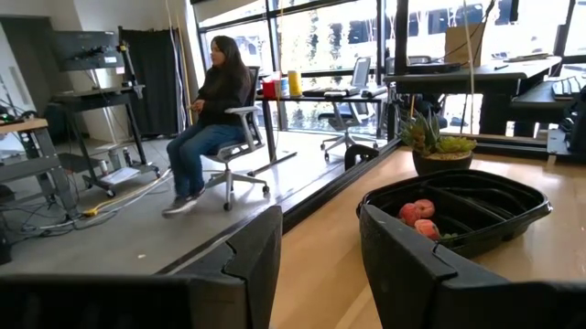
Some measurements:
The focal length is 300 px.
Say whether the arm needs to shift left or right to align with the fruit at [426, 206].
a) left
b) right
b

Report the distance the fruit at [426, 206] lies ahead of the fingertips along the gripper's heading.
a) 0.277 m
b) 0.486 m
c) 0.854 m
a

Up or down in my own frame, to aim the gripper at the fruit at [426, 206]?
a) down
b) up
a

